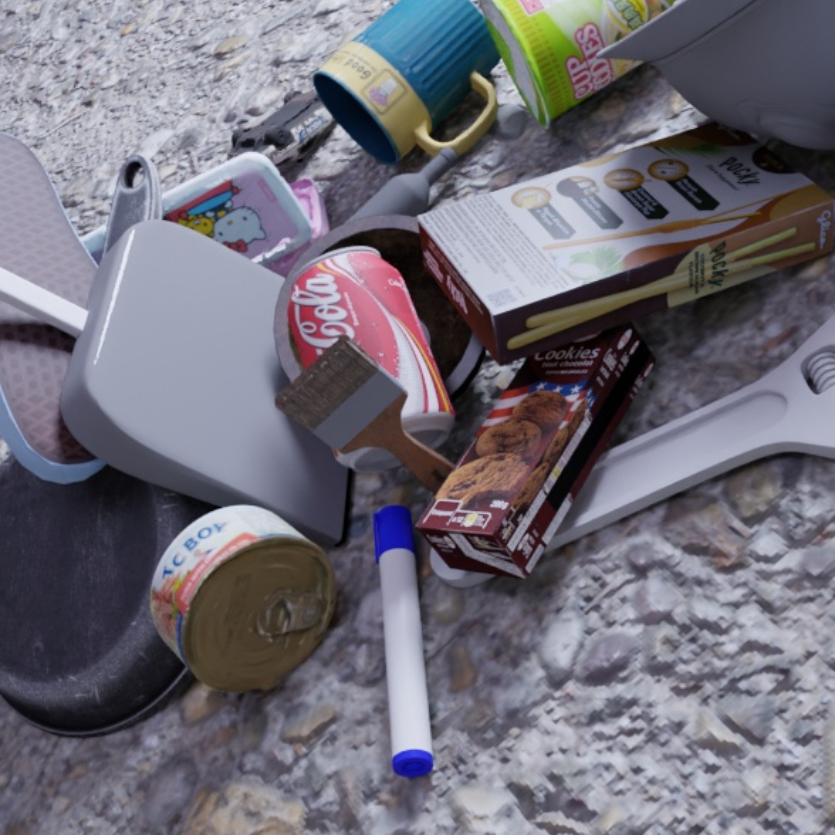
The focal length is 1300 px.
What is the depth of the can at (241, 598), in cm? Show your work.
Edges: (148, 598), (335, 598)
Real size ≈ 9.3 cm
Size in the image = 335 - 148 = 187 px
Distance from the camera = focal length × real size / size in the image = 1300 × 9.3 / 187 = 64.7 cm
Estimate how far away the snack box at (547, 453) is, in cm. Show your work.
Edges: (620, 327), (459, 574)
Real size ≈ 14.5 cm
Size in the image = √((620 - 459)² + (574 - 327)²) = 295 px
Distance from the camera = focal length × real size / size in the image = 1300 × 14.5 / 295 = 63.9 cm
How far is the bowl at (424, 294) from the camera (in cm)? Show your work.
Edges: (279, 347), (482, 347)
Real size ≈ 11.5 cm
Size in the image = 482 - 279 = 203 px
Distance from the camera = focal length × real size / size in the image = 1300 × 11.5 / 203 = 73.6 cm
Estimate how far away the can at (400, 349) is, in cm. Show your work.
Edges: (303, 261), (397, 465)
Real size ≈ 11.6 cm
Size in the image = √((397 - 303)² + (465 - 261)²) = 225 px
Distance from the camera = focal length × real size / size in the image = 1300 × 11.6 / 225 = 67.0 cm
